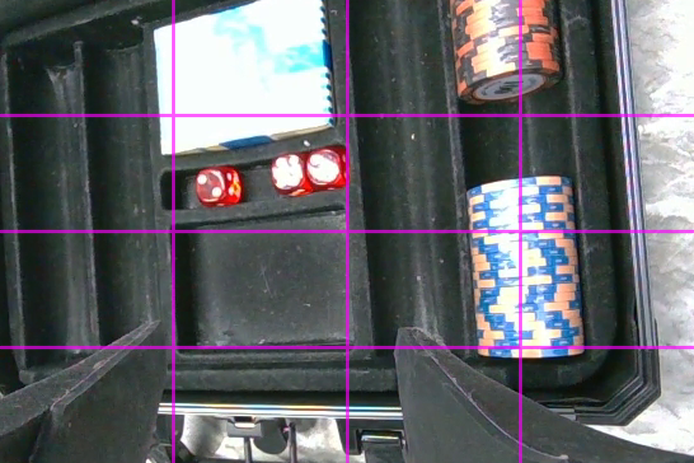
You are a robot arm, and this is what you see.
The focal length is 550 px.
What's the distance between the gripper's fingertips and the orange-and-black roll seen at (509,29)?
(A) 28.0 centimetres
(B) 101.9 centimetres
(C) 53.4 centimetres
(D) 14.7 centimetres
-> D
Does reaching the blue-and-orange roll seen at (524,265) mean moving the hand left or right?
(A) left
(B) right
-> B
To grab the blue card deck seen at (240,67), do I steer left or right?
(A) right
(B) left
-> B
